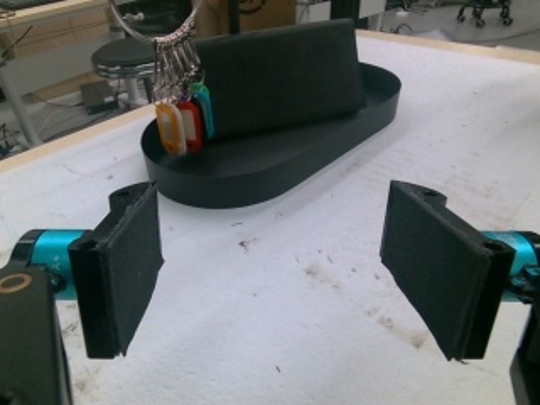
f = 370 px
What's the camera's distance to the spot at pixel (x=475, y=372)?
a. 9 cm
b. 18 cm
b
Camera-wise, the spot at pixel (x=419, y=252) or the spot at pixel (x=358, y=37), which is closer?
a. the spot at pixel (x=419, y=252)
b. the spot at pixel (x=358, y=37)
a
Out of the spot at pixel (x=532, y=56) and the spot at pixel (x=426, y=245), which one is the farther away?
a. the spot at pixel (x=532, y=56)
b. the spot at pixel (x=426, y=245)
a
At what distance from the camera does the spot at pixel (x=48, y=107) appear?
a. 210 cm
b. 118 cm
a
